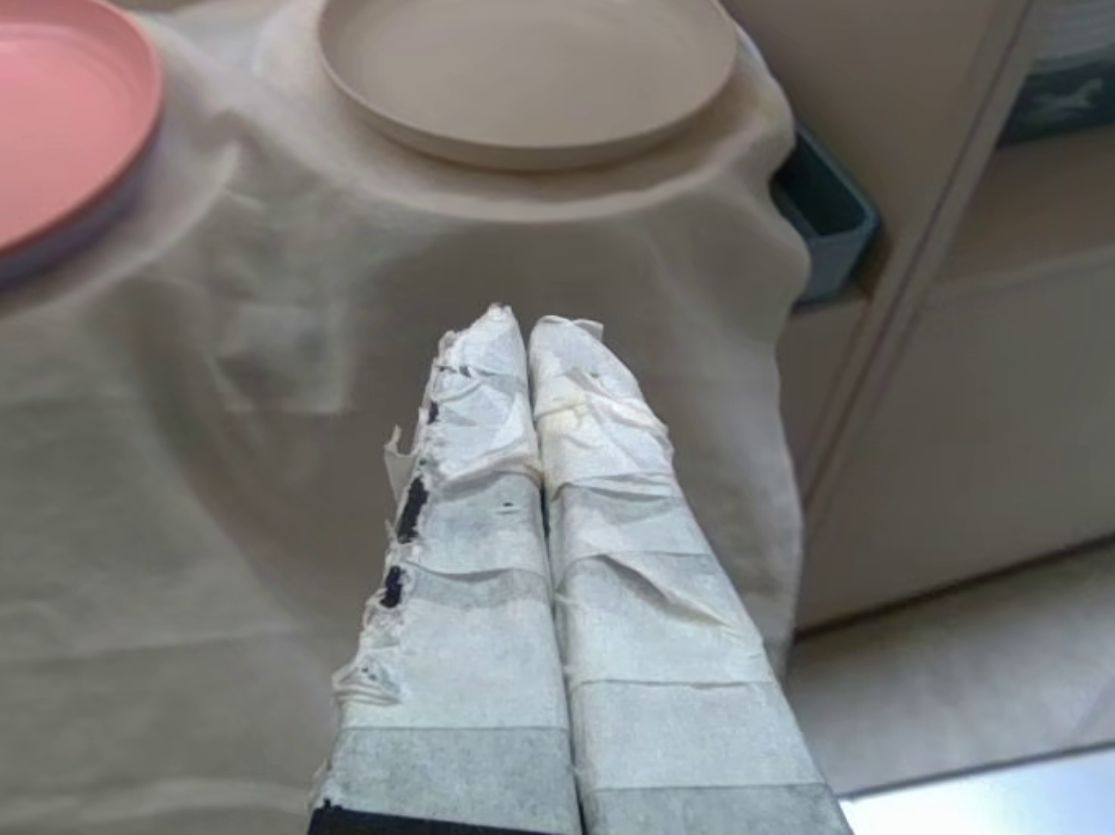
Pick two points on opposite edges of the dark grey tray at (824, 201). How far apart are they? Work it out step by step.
True size ~ 8.5 cm
Opposite edges: (805, 128), (846, 286)
Apparent size = sqrt((846 - 805)**2 + (286 - 128)**2) = 163 px
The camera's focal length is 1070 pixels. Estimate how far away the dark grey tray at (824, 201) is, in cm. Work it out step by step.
Distance from the camera = focal length * true size / apparent size = 1070 * 8.5 / 163 = 55.8 cm
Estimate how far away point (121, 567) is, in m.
0.436
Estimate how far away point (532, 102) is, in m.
0.495
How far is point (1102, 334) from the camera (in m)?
0.625
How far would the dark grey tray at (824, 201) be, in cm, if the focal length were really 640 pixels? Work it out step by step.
Distance from the camera = focal length * true size / apparent size = 640 * 8.5 / 163 = 33.4 cm
